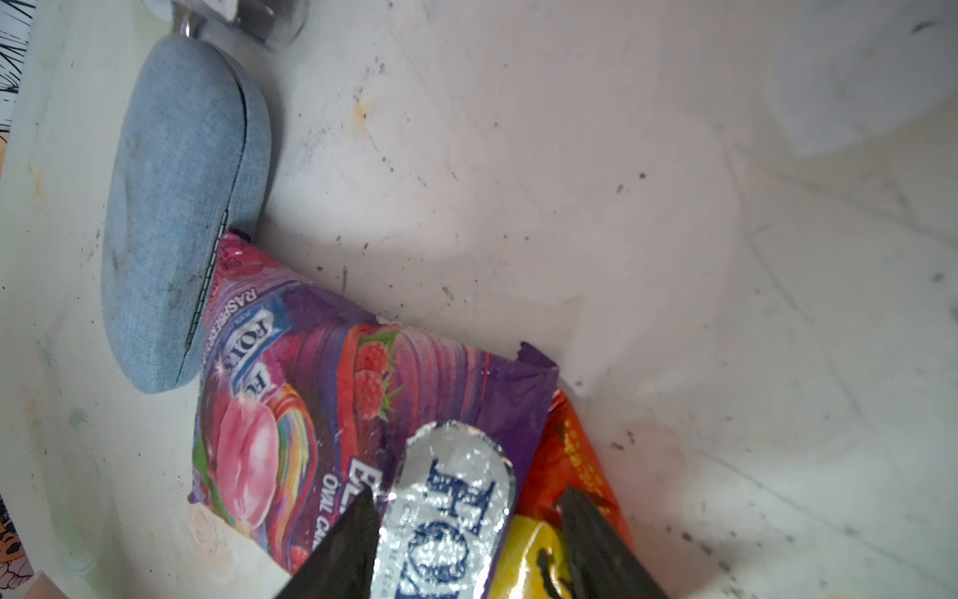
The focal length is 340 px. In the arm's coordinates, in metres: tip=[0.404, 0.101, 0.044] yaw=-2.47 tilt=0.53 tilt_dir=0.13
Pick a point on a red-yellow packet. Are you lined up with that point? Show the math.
Red-yellow packet: pixel (564, 460)
Where the gripper would land: (472, 498)
Offset right in the picture ≈ 0.023 m
Offset up in the picture ≈ 0.010 m
Picture right, in the arm's axes = (cos(yaw), sin(yaw)) = (cos(-2.47), sin(-2.47)) = (-0.783, -0.622)
Picture up, in the arm's axes = (-sin(yaw), cos(yaw)) = (0.622, -0.783)
Move = offset right × picture right + offset up × picture up = 0.023 × (-0.783, -0.622) + 0.010 × (0.622, -0.783) = (-0.012, -0.022) m
Target = tip + move = (0.404, 0.101) + (-0.012, -0.022) = (0.392, 0.079) m
Length of the move = √((-0.012)² + (-0.022)²) = 0.025 m
Lined up (within 0.02 m)? 0.025 ≥ 0.02, so no
